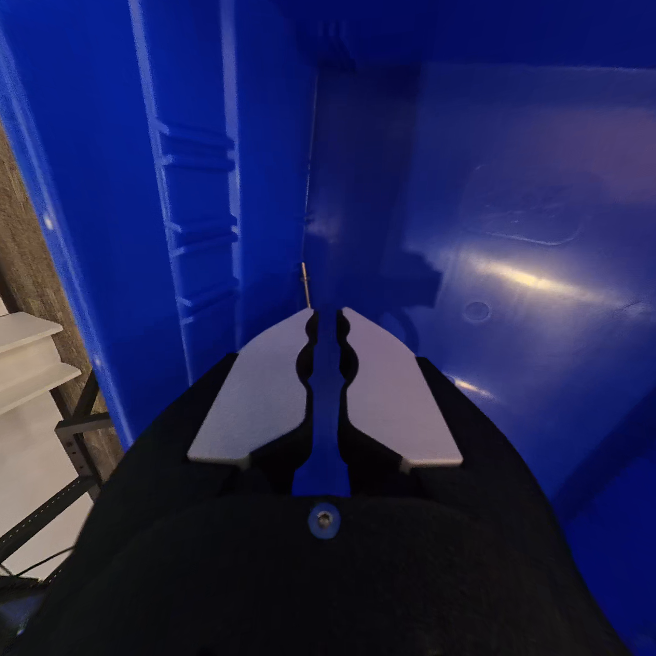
quick check: the blue bin at pixel <497, 213> or the surface at <27, 564> closer to cam?
a: the surface at <27, 564> b: the blue bin at pixel <497, 213>
Answer: b
quick check: the surface at <481, 136> or the surface at <355, 249> closer to cam?
a: the surface at <355, 249> b: the surface at <481, 136>
Answer: b
quick check: the surface at <125, 277> or the surface at <532, 338> closer to cam?
a: the surface at <532, 338> b: the surface at <125, 277>
Answer: b
quick check: the surface at <461, 400> or the surface at <254, 324> closer to cam?
a: the surface at <461, 400> b: the surface at <254, 324>
Answer: a
Kindly provide the distance between the surface at <481, 136> and the blue bin at pixel <497, 213>.
a: 2.9cm b: 1.6cm
Answer: a
